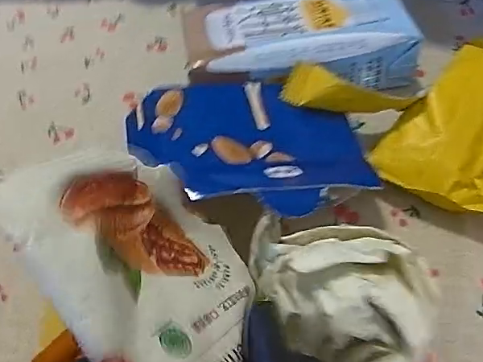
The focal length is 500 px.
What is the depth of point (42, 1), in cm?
34.1
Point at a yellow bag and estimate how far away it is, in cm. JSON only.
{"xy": [468, 125], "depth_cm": 20.6}
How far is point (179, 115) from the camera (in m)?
0.215
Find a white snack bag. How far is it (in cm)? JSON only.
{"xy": [130, 270], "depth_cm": 10.4}
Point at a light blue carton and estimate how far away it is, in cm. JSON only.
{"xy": [315, 33], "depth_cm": 22.6}
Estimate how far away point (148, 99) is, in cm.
22.5
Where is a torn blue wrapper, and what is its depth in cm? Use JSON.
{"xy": [242, 141], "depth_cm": 21.1}
